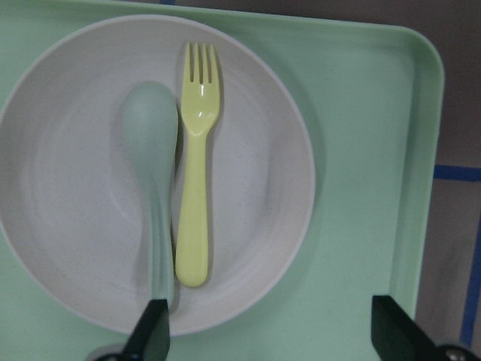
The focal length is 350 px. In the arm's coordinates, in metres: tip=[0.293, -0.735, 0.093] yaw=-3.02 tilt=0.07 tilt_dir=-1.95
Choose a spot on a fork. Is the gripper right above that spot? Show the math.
Fork: pixel (201, 86)
Where the gripper would land: (255, 258)
Error right in the image ≈ -0.034 m
Error up in the image ≈ 0.118 m
Image right, in the arm's axes = (cos(yaw), sin(yaw)) = (cos(-3.02), sin(-3.02)) = (-0.993, -0.121)
Image up, in the arm's axes = (-sin(yaw), cos(yaw)) = (0.121, -0.993)
Move = error right × image right + error up × image up = -0.034 × (-0.993, -0.121) + 0.118 × (0.121, -0.993) = (0.048, -0.113) m
Target = tip + move = (0.293, -0.735) + (0.048, -0.113) = (0.341, -0.848) m
Length of the move = √(0.048² + (-0.113)²) = 0.123 m
Lined up (within 0.02 m)? 0.123 ≥ 0.02, so no
